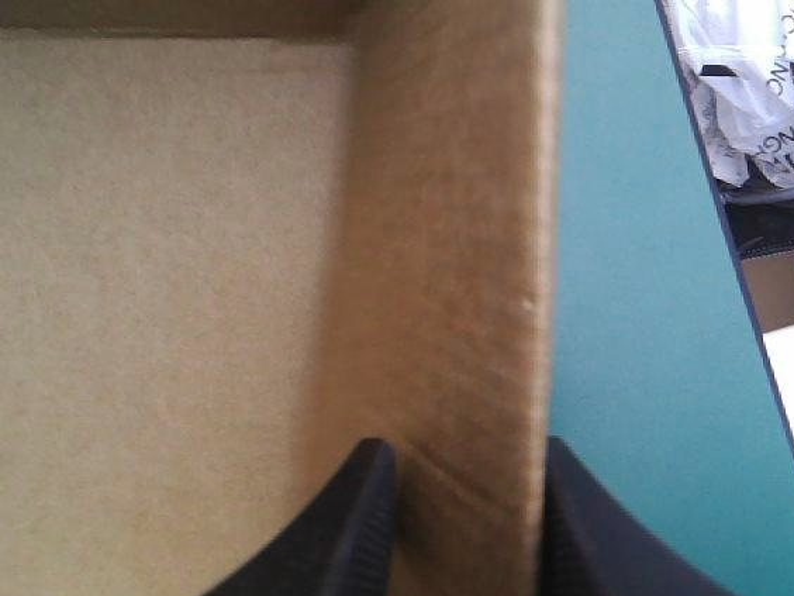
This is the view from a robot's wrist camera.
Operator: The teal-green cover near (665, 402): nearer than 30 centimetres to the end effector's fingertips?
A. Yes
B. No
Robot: A.
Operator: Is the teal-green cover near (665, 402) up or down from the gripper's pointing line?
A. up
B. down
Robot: B.
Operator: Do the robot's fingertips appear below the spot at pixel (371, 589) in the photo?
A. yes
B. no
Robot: B.
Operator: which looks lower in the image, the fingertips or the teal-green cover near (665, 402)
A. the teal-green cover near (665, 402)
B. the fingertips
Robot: B.
